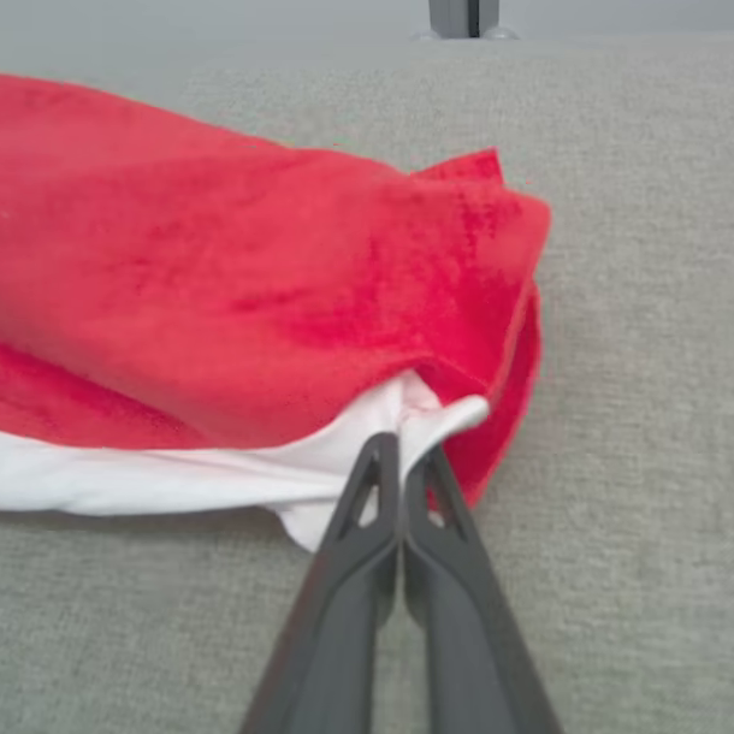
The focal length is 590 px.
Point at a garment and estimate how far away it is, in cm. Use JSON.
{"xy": [122, 268], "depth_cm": 14.3}
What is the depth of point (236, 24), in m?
0.58
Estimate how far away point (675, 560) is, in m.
0.13
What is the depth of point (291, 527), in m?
0.13
